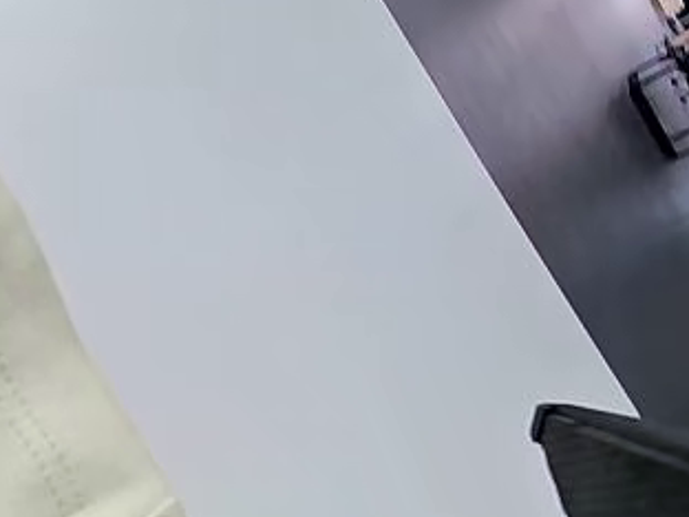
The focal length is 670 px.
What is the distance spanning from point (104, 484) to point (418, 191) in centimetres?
19.3

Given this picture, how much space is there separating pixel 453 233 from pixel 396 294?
0.217 ft

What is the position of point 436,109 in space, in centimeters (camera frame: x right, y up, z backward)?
(3.8, 6.4, -32.4)

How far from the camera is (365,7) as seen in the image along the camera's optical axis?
31.2 cm

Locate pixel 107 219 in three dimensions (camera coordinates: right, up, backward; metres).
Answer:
(-0.050, 0.009, -0.138)

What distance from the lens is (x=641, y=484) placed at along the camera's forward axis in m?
0.08

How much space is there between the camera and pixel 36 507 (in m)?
0.09

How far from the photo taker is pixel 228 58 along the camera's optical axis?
0.21 metres

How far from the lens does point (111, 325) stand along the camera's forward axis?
0.12 m

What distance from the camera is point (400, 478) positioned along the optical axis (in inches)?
7.14

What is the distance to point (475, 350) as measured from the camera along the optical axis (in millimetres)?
253

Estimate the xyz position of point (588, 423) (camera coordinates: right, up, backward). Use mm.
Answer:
(31, -21, -90)

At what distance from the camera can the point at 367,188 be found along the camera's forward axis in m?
0.24

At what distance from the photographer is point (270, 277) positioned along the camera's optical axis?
17.6cm
